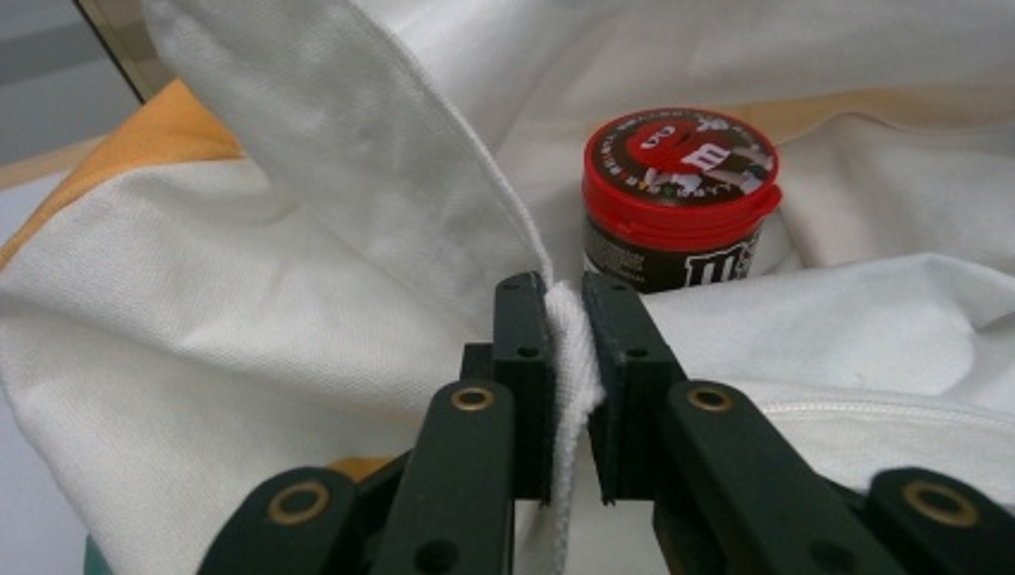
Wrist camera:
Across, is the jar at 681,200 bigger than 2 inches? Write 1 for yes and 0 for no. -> 1
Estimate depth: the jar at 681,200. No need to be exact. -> approximately 6 inches
